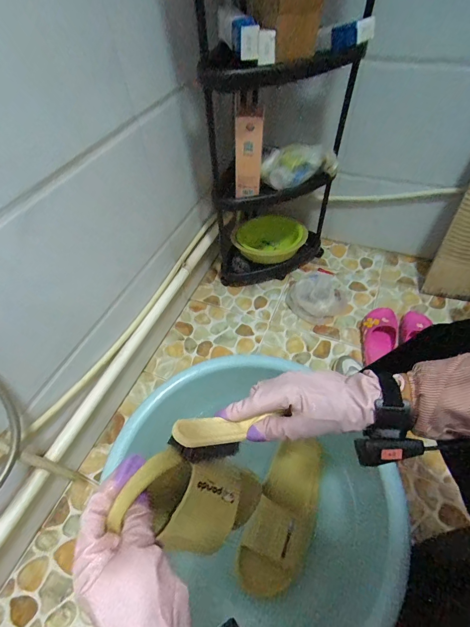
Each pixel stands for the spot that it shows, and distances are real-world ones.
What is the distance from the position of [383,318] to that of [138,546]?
0.849 m

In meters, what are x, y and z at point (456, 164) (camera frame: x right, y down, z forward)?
(0.736, -0.495, 1.048)

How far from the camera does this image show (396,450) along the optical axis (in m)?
0.355

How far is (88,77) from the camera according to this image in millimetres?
561

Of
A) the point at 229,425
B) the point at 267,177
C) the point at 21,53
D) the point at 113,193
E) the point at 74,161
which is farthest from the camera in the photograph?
the point at 267,177

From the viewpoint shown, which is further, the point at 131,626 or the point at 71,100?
the point at 71,100

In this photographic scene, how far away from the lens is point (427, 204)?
3.002 feet

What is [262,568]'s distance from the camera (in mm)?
471

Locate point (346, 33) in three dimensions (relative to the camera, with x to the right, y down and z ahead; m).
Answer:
(0.187, -0.471, 0.532)

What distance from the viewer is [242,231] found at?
1116mm

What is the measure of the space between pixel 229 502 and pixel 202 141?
706 millimetres

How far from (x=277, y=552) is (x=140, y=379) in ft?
2.010

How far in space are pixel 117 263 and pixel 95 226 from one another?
10.9 cm

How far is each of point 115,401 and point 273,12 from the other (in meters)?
0.951

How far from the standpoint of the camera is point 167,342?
1.010 m

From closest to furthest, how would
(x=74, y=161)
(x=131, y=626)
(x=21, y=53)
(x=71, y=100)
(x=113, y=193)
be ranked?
(x=131, y=626), (x=21, y=53), (x=71, y=100), (x=74, y=161), (x=113, y=193)

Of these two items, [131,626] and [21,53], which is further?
[21,53]

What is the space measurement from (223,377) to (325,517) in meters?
0.285

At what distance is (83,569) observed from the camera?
25.1 centimetres

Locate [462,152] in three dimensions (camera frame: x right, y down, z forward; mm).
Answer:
(711, -503, 987)

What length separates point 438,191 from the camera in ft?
2.858

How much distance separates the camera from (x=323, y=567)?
1.519 feet

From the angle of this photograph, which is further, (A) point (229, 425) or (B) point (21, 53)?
(B) point (21, 53)
